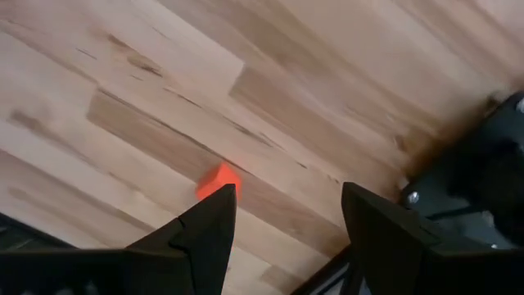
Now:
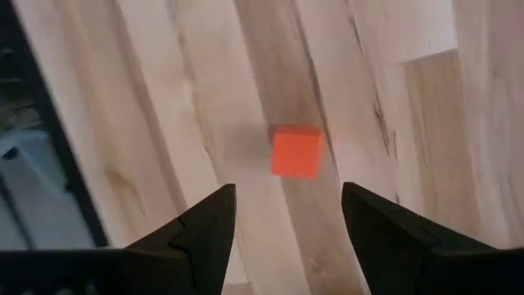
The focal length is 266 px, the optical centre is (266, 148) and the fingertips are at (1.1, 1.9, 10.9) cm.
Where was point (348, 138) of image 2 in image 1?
[242, 155]
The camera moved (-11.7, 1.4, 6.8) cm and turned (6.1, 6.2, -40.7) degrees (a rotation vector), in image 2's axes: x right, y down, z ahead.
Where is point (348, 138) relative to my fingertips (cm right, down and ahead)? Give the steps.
Match in image 1: (242, 155)
Lens distortion: small
Without the rotation = (242, 155) rotated by (-6.1, -6.2, 40.7) degrees = (206, 154)
Shift in x = 206 - 348 = -142 px
Pixels from centre = 206 - 266 = -60 px
Depth = (focal length * move right - pixels from centre * move ahead) / shift = (266 * (-11.7) - (-60) * 6.8) / (-142) = (-3112.2 - (-408)) / (-142) = -2704.2 / (-142) = 19.0 cm
Right of the camera = (x - centre x) * depth / focal length = (348 - 266) * 19.0 / 266 = 5.9 cm
Down from the camera = (y - centre y) * depth / focal length = (138 - 148) * 19.0 / 266 = -0.7 cm
From the fingertips = (right, down, depth) - fingertips = (5.9, -0.7, 19.0) - (1.1, 1.9, 10.9) = (4.8, -2.6, 8.1) cm
Between the fingers? no
